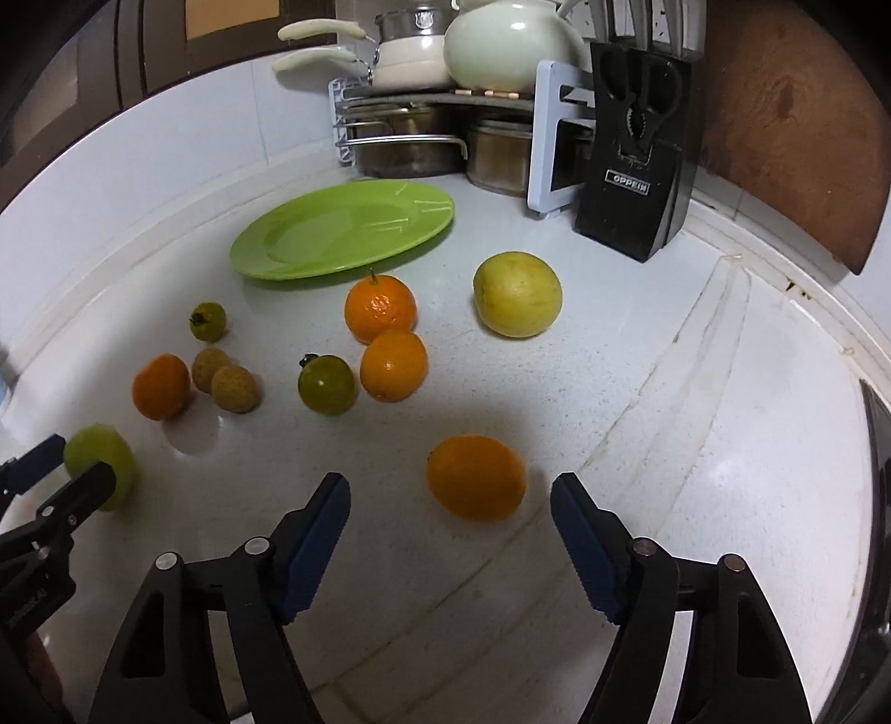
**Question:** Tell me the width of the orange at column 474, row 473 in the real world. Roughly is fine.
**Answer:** about 4 centimetres

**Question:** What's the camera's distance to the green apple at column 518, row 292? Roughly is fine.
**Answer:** about 17 centimetres

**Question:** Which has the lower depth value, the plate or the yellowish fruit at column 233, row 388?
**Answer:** the yellowish fruit

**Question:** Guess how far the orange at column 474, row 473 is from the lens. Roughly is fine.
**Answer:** about 12 centimetres

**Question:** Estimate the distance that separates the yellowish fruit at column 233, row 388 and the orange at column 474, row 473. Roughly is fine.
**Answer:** about 13 centimetres

